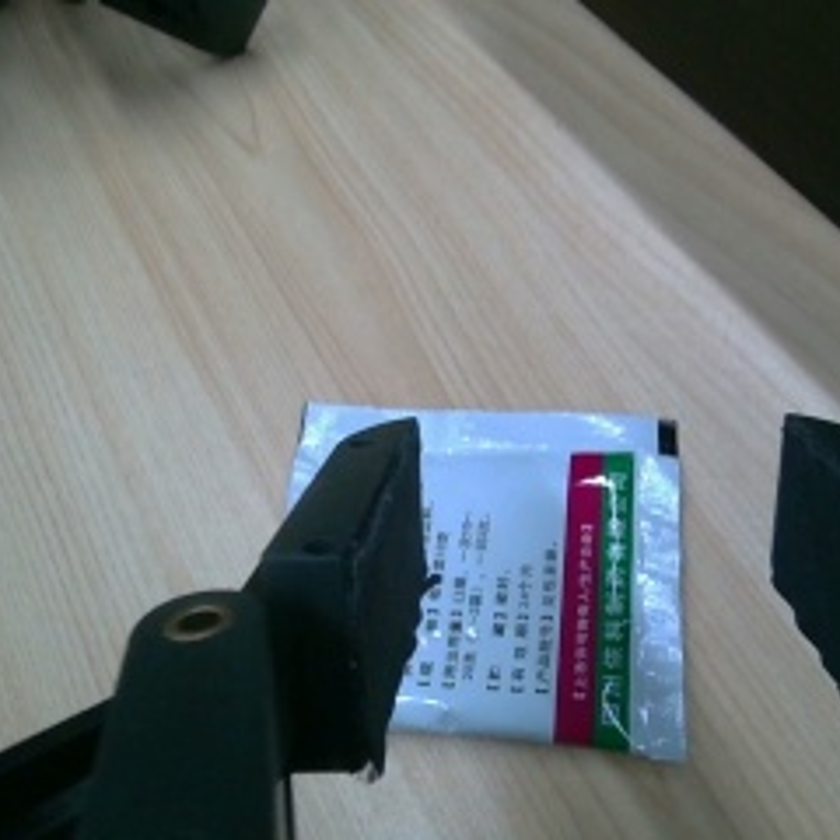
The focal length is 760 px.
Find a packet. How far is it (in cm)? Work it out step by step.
Location: (547, 663)
Edges: (483, 734), (495, 415)
Size in the image = √((495 − 483)² + (734 − 415)²) = 319 px
Real size ≈ 6.5 cm
Distance = focal length × real size ÷ size in the image = 760 × 6.5 ÷ 319 = 15.5 cm
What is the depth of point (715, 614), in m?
0.150
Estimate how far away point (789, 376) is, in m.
0.169
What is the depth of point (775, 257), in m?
0.182
